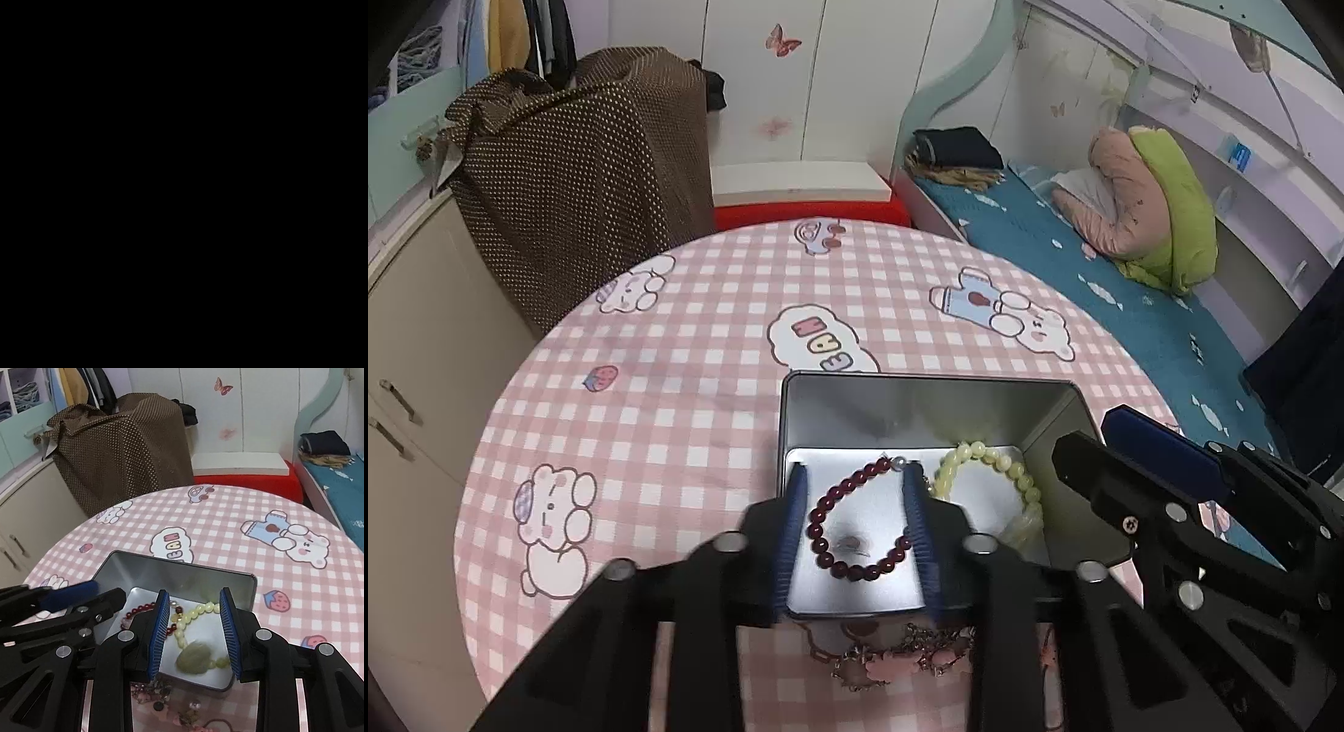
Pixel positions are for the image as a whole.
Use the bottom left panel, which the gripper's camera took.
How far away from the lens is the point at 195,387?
42.38 inches

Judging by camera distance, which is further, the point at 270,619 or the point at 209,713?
the point at 270,619

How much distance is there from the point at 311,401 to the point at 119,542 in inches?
59.41

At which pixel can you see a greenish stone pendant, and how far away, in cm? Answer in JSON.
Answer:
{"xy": [194, 660], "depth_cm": 17.7}

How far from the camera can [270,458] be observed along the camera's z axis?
122.5cm

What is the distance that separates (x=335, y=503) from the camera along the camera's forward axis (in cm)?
75.2

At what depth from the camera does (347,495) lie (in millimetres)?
761

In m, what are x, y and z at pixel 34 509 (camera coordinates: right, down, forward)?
(-0.636, -0.168, 0.720)

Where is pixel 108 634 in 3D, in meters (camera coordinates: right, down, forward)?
(-0.083, 0.095, 0.211)

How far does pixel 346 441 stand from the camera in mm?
1026

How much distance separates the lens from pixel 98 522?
0.382 m

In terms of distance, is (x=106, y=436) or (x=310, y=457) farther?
(x=310, y=457)

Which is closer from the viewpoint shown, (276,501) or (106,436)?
(276,501)

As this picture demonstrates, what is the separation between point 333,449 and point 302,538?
3.814ft

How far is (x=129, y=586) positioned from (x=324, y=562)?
252 millimetres

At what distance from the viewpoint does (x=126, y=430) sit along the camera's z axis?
661 mm

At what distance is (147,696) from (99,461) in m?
0.871

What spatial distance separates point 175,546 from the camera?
0.977ft
